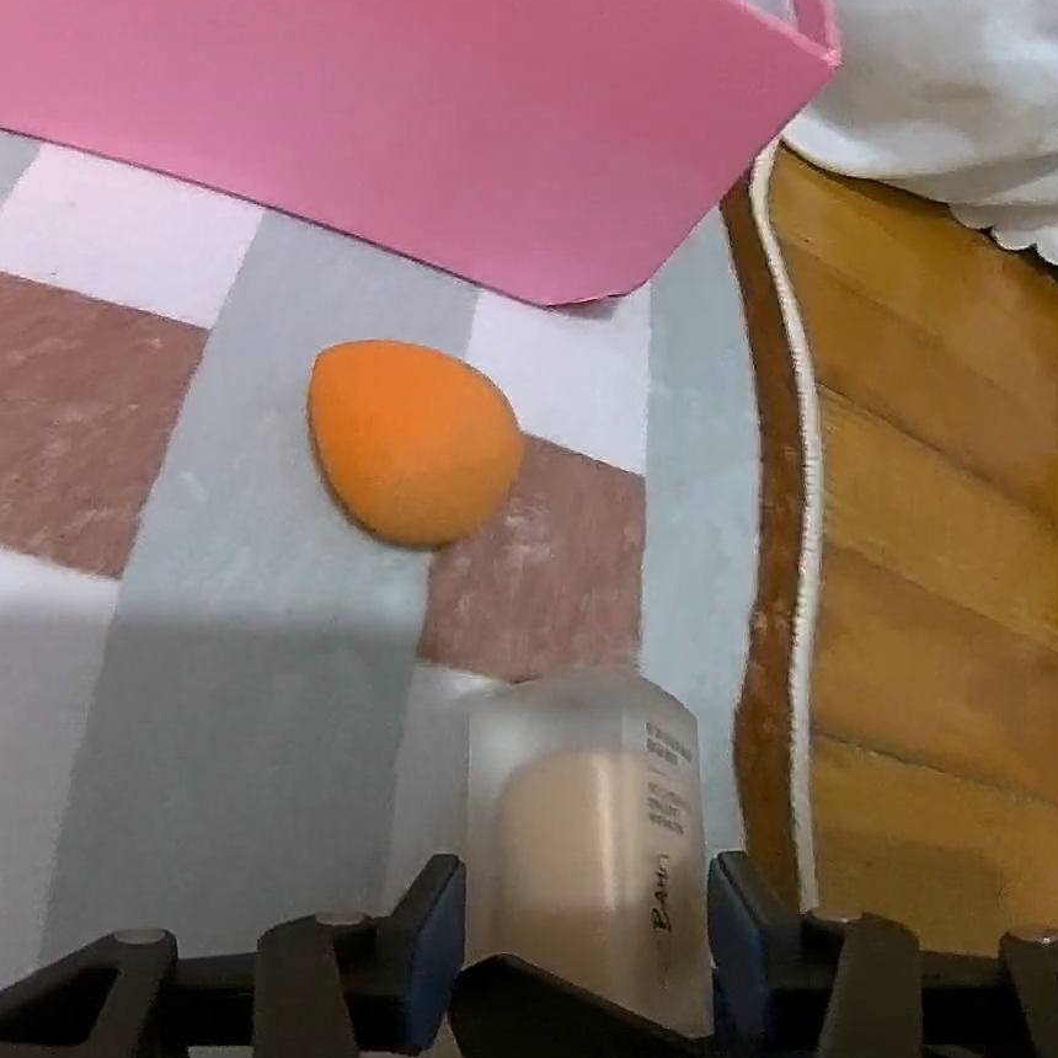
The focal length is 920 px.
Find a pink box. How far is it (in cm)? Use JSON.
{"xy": [506, 95], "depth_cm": 17.9}
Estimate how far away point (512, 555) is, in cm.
21.4
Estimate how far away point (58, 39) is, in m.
0.156
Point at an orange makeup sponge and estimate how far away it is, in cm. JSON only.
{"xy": [417, 439], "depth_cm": 17.5}
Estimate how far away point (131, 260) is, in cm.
18.9
